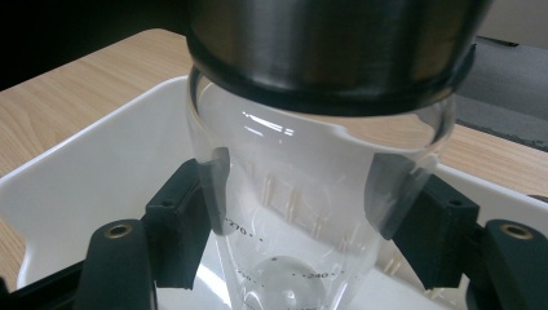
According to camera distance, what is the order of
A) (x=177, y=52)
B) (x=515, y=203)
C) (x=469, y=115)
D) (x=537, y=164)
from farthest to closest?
(x=469, y=115) > (x=177, y=52) > (x=537, y=164) > (x=515, y=203)

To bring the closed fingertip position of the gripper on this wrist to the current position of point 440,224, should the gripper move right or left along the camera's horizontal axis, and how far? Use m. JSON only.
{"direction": "right", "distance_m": 0.033}

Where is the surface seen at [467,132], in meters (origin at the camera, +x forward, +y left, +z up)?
(0.274, -0.190, 0.022)

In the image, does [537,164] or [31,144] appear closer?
[537,164]

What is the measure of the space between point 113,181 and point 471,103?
1.527 m

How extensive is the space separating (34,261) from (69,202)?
3.1 cm

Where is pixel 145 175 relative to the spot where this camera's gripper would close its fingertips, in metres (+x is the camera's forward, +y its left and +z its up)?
(0.075, 0.095, -0.007)

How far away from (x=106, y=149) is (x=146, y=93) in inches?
1.56

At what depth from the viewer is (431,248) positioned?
0.074 meters

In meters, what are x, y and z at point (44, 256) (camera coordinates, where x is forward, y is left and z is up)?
(0.144, 0.118, -0.053)

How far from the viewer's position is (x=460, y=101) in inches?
51.10

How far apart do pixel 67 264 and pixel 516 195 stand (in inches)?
8.85

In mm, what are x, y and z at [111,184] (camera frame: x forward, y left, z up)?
(167, 97, -18)

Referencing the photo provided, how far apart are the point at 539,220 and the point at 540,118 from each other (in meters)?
1.531

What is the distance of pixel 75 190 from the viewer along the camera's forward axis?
0.149 m

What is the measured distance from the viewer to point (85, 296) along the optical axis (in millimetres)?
46

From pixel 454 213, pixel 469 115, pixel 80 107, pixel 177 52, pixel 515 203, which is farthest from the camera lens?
pixel 469 115

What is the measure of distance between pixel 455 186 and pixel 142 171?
0.176 metres

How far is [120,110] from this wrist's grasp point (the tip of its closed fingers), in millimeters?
109

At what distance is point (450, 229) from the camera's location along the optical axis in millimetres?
69

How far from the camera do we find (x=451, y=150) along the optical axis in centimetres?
25.9

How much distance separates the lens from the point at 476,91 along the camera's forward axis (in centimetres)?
135.2

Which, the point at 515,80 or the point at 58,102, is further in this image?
the point at 515,80

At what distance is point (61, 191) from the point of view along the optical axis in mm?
143

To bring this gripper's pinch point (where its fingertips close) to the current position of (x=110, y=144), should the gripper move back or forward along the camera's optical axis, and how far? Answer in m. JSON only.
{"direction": "forward", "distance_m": 0.045}

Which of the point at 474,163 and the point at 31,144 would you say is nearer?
the point at 474,163

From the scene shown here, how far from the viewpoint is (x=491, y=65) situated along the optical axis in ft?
4.933
